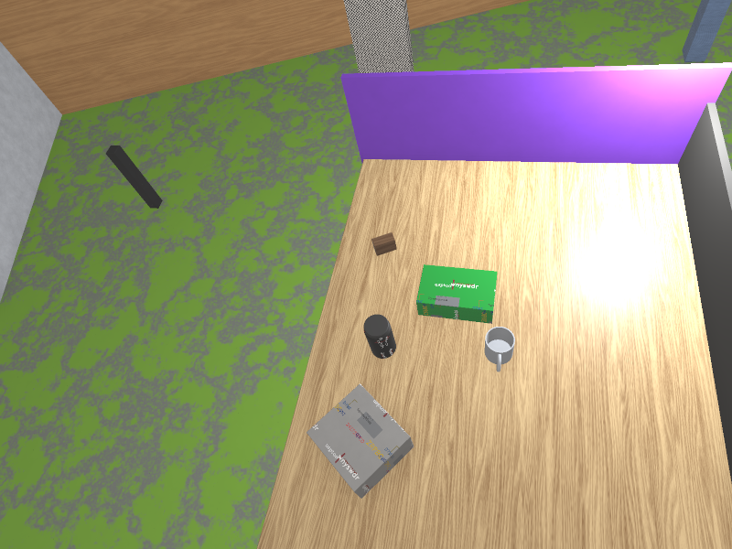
> In the actual world, the jar at [380, 336] is how far from the spot at [226, 382] in feet? Roughly is fine.
approx. 4 ft
> Quick one: the spot at [110, 530] nearer the lens than the box at [360, 440]? Yes or no?
no
> Distance to the block at [384, 243] exceeds distance to the jar at [380, 336] by how much in feet? Roughly is fine.
approx. 1 ft
> In this picture, how far from the camera is the mug at [499, 343] in feet? Roughly is fine.
approx. 4 ft
> how far is it the box at [360, 440] to the block at [384, 243]
Report lengths in feet. Roughly is fine.
approx. 2 ft
> What's the z-distance of the spot at [725, 76] from the camera in feet? Roughly is fine.
approx. 4 ft
> Report the depth value at the spot at [558, 406]. Report lengths in feet. Roughly is fine.
approx. 4 ft
> How far into the scene is the spot at [181, 475], counting from the camera in feet? Roughly is fine.
approx. 7 ft
